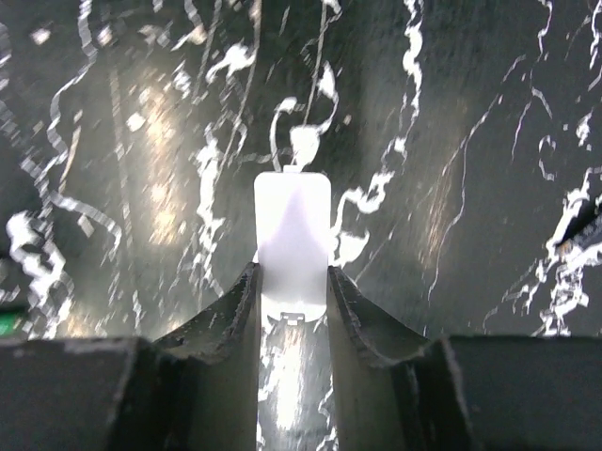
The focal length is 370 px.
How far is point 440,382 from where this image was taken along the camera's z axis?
0.036 meters

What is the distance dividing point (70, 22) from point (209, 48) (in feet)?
0.192

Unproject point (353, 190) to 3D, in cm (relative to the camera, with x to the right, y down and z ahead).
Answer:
(2.5, -2.0, 18.8)

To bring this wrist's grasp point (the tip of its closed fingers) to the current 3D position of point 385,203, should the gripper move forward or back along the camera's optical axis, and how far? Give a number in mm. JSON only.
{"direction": "forward", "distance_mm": 42}

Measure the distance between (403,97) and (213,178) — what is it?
0.323 ft

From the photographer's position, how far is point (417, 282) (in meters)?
0.213

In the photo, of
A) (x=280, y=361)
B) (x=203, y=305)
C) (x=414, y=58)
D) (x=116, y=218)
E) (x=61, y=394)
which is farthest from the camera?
(x=280, y=361)

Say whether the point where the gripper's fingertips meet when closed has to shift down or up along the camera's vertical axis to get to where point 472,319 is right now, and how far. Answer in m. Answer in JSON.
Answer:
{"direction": "down", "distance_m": 0.036}

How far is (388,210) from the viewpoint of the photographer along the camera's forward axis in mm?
193

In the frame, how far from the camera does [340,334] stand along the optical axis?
0.096 metres

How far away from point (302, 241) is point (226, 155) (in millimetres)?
68

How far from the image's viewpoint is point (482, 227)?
0.649 feet

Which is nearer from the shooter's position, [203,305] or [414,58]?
[414,58]

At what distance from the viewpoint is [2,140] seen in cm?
17.4

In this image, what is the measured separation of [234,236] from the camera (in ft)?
0.650

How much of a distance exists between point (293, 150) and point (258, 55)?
0.045m

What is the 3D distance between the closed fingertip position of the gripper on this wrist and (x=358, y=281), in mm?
71

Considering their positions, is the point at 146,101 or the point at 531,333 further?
the point at 531,333

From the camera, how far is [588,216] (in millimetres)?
196

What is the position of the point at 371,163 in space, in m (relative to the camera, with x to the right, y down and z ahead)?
(0.033, -0.032, 0.182)

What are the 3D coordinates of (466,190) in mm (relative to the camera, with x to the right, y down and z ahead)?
(83, -20, 188)

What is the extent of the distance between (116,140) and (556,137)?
0.697ft

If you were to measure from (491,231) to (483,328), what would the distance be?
0.224 ft

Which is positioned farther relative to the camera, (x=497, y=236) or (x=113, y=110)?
(x=497, y=236)

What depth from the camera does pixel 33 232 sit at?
196mm

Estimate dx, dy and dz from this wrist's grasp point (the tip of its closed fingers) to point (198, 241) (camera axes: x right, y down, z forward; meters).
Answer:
(-0.056, -0.013, 0.050)

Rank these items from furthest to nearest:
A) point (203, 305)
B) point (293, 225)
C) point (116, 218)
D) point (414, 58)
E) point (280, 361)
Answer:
point (280, 361)
point (203, 305)
point (116, 218)
point (414, 58)
point (293, 225)
